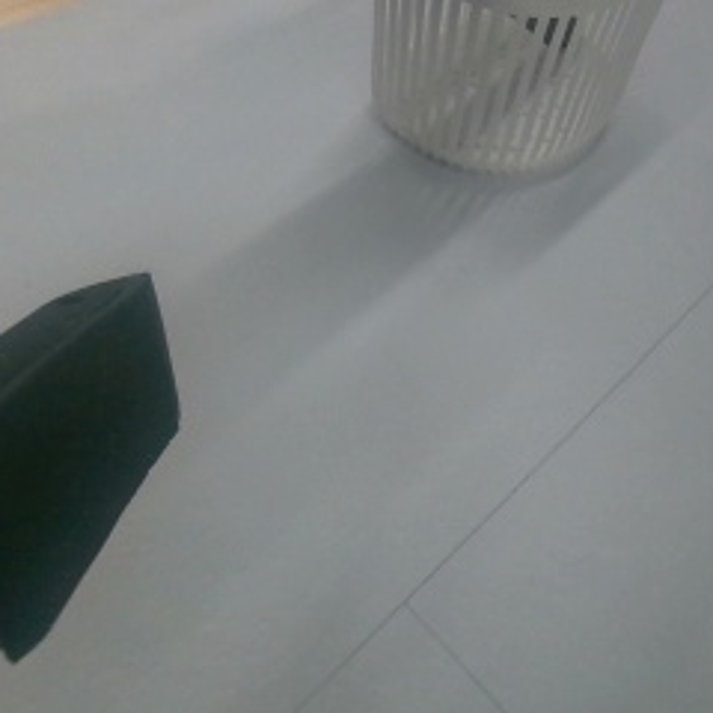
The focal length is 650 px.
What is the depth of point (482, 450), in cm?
22.1
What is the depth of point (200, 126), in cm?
27.3
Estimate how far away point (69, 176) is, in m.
0.249
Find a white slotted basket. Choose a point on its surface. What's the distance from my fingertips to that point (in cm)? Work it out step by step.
Where the fingertips would meet: at (480, 328), depth ≈ 10.8 cm
White slotted basket: at (500, 72), depth ≈ 23.1 cm
Forward = object depth - fingertip depth = 23.1 - 10.8 = 12.3 cm
Right of the fingertips ≈ 1.3 cm
Down from the fingertips ≈ -9.7 cm
Straight-line distance = √(forward² + right² + down²) = √(12.3² + 1.3² + (-9.7)²) = 15.7 cm
